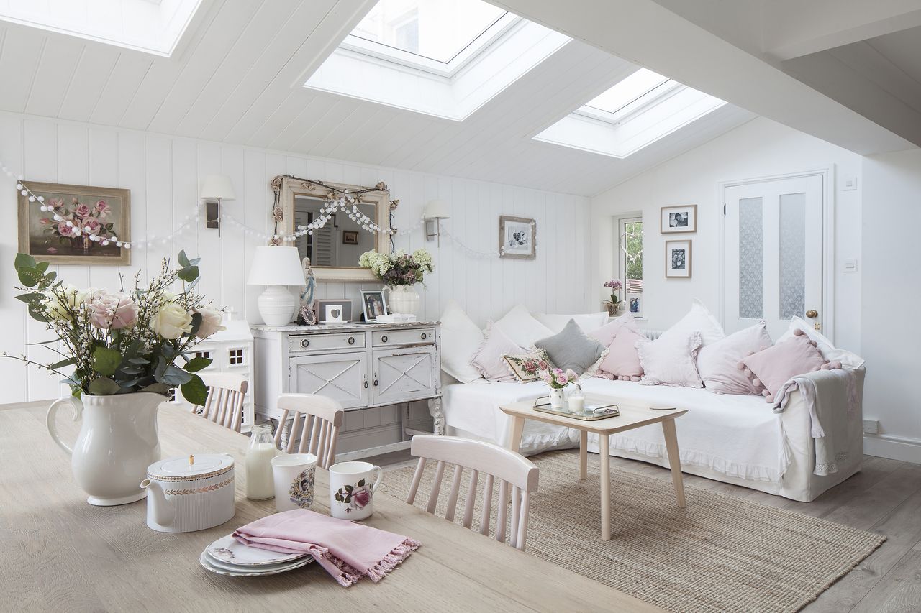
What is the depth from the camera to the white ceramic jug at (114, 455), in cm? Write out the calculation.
Edge pixels: (48, 432), (158, 432)
Real size across the view: about 21.8 cm
Apparent size = 158 - 48 = 110 px
Focal length: about 610 px
Depth = focal length * real size / apparent size = 610 * 21.8 / 110 = 120.9 cm
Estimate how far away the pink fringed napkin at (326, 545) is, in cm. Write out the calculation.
Edge pixels: (241, 526), (394, 569)
Real size across the view: about 26.0 cm
Apparent size = sqrt((394 - 241)^2 + (569 - 526)^2) = 159 px
Depth = focal length * real size / apparent size = 610 * 26.0 / 159 = 99.7 cm
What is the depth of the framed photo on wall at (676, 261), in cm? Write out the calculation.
Edge pixels: (678, 240), (678, 278)
Real size across the view: about 34.4 cm
Apparent size = 278 - 240 = 38 px
Depth = focal length * real size / apparent size = 610 * 34.4 / 38 = 552.2 cm
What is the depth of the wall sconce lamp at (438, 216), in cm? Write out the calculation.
Edge pixels: (433, 200), (437, 246)
Real size across the view: about 35.5 cm
Apparent size = sqrt((437 - 433)^2 + (246 - 200)^2) = 46 px
Depth = focal length * real size / apparent size = 610 * 35.5 / 46 = 470.8 cm
